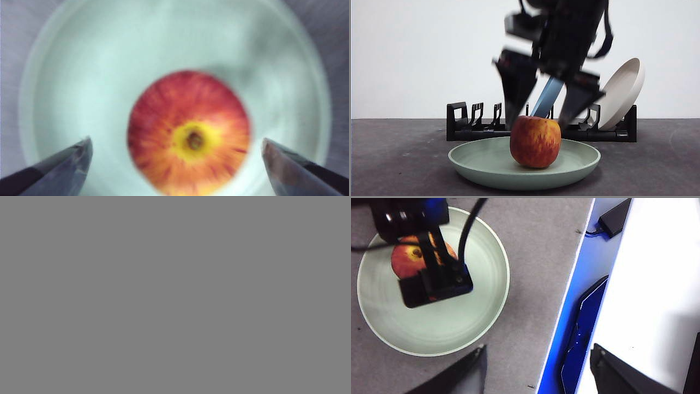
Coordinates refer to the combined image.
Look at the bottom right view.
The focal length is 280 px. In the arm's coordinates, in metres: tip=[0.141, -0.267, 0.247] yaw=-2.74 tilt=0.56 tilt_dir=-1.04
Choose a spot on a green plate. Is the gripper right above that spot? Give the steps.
Green plate: pixel (479, 303)
Spot straight below the gripper: (554, 352)
Error right in the picture ~ -0.100 m
Error up in the picture ~ 0.065 m
Picture right, in the arm's axes = (cos(yaw), sin(yaw)) = (cos(-2.74), sin(-2.74)) = (-0.920, -0.391)
Picture up, in the arm's axes = (-sin(yaw), cos(yaw)) = (0.391, -0.920)
Move = error right * picture right + error up * picture up = -0.100 * (-0.920, -0.391) + 0.065 * (0.391, -0.920) = (0.117, -0.021) m
Target = tip + move = (0.141, -0.267) + (0.117, -0.021) = (0.258, -0.288) m
Length of the move = sqrt(0.117**2 + (-0.021)**2) = 0.119 m
Lined up (within 0.02 m)? 0.119 >= 0.02, so no
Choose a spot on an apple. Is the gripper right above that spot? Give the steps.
Apple: pixel (405, 256)
Spot straight below the gripper: (554, 352)
Error right in the picture ~ -0.163 m
Error up in the picture ~ 0.106 m
Picture right, in the arm's axes = (cos(yaw), sin(yaw)) = (cos(-2.74), sin(-2.74)) = (-0.920, -0.391)
Picture up, in the arm's axes = (-sin(yaw), cos(yaw)) = (0.391, -0.920)
Move = error right * picture right + error up * picture up = -0.163 * (-0.920, -0.391) + 0.106 * (0.391, -0.920) = (0.191, -0.034) m
Target = tip + move = (0.141, -0.267) + (0.191, -0.034) = (0.332, -0.301) m
Length of the move = sqrt(0.191**2 + (-0.034)**2) = 0.194 m
Lined up (within 0.02 m)? 0.194 >= 0.02, so no
